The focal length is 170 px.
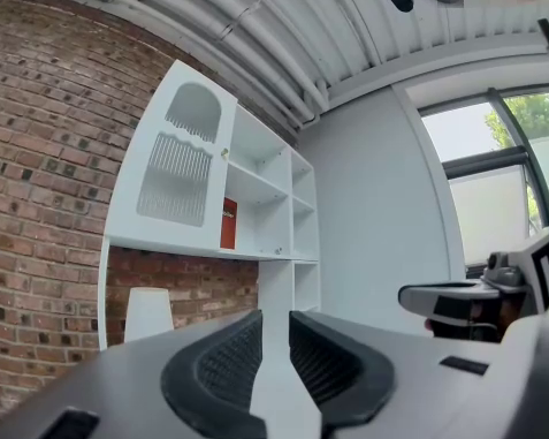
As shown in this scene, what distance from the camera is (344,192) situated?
135.0 cm

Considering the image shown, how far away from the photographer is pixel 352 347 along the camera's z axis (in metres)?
0.055

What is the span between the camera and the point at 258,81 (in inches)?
45.76

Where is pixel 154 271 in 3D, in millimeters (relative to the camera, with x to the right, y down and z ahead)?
(-486, 208, 608)

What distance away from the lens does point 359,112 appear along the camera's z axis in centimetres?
140.1

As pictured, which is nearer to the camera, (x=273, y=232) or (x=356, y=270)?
(x=273, y=232)

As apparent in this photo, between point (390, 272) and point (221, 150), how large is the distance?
1215mm

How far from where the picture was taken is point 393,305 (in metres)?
0.946

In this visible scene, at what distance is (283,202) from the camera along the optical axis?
0.905 m

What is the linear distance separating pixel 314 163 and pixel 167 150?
4.624 feet

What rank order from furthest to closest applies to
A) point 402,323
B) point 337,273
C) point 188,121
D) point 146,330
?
point 337,273 > point 402,323 > point 188,121 > point 146,330

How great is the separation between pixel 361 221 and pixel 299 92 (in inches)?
57.79

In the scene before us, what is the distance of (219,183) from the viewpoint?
0.545 m

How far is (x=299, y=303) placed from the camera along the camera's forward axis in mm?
1003

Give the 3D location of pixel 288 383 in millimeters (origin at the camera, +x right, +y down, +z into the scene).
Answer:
(55, 648, 530)

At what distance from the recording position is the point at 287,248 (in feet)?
2.722

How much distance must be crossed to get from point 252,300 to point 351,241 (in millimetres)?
819

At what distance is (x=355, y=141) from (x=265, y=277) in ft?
4.403

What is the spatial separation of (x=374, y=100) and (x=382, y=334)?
192.8cm

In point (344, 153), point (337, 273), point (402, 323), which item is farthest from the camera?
point (344, 153)

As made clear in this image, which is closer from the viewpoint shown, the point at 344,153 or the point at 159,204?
the point at 159,204

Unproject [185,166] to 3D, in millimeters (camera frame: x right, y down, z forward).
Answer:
(-258, -156, 467)

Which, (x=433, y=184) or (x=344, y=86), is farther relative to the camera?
(x=344, y=86)
